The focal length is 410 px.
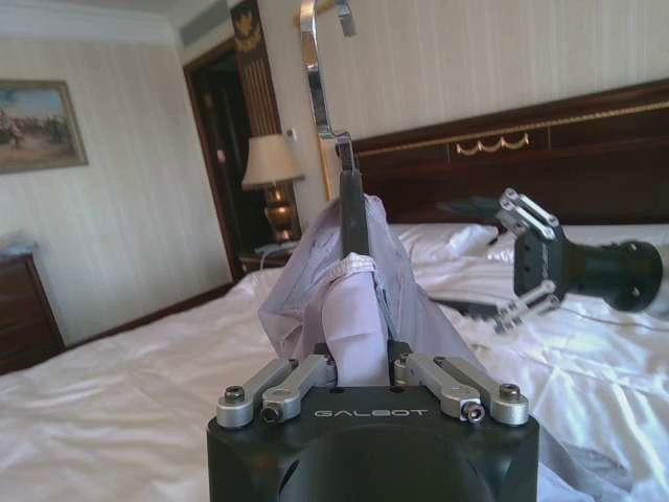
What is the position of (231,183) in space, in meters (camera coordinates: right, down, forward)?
(-1.001, -0.697, 3.931)

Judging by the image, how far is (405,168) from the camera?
232.4 cm

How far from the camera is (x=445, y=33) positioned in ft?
6.58

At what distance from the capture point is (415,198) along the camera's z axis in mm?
2339

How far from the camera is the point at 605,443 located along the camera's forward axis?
68.5 cm

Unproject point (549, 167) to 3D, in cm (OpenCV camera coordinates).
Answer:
(94.6, -39.4, 182.1)

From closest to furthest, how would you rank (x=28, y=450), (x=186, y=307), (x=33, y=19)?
(x=28, y=450) < (x=33, y=19) < (x=186, y=307)

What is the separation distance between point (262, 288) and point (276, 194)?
1129mm

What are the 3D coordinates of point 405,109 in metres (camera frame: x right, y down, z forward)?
(0.380, -0.815, 2.275)

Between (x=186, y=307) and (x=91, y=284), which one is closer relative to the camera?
(x=91, y=284)

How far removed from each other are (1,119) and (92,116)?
575mm

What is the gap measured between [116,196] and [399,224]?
2382 mm

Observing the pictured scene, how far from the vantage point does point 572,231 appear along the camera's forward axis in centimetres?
165.2

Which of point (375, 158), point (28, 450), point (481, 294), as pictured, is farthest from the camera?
point (375, 158)

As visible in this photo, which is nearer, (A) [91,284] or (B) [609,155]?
(B) [609,155]

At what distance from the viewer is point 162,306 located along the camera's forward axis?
3682 mm

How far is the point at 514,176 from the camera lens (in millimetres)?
1934

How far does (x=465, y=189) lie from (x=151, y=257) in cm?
274.0

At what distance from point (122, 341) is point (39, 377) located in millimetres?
266

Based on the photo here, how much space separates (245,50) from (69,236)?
193.7 cm

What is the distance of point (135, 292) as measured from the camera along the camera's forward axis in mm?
3512

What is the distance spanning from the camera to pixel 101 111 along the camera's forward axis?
10.640 feet

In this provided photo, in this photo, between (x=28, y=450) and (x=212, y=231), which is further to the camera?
(x=212, y=231)
